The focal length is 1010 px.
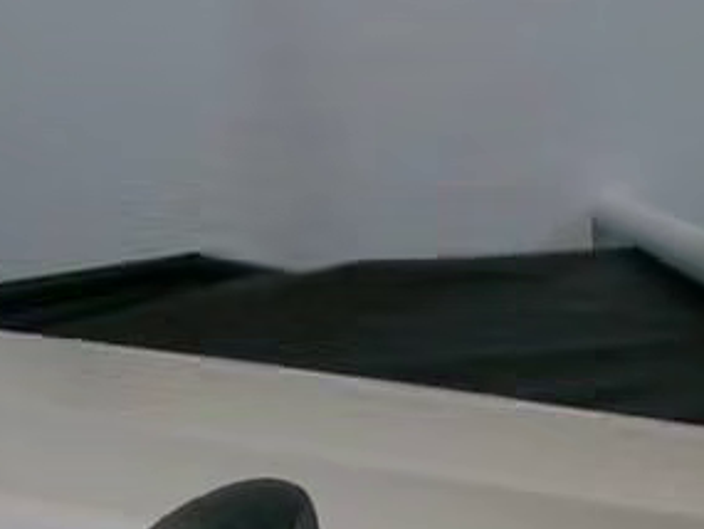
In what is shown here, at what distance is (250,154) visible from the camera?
0.662 m

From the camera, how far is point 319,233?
67.6cm

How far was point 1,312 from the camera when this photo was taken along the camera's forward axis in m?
0.580

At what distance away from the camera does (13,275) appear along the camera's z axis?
667 millimetres

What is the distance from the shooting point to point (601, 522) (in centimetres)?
27.6

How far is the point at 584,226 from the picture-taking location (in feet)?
2.318

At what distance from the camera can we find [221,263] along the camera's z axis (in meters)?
0.634
